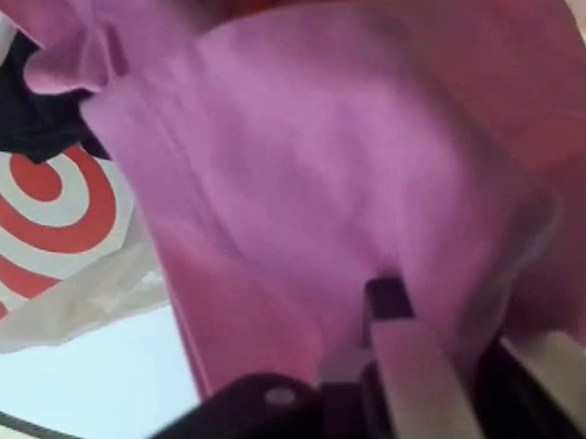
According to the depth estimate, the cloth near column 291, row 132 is 162 millimetres from the camera.
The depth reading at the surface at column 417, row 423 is 106 millimetres.
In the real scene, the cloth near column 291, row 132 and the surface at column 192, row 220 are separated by 29 millimetres, point to point.
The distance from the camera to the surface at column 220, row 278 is 172 millimetres.
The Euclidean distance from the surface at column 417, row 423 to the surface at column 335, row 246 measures 57 millimetres.
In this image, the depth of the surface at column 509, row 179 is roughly 143 millimetres.
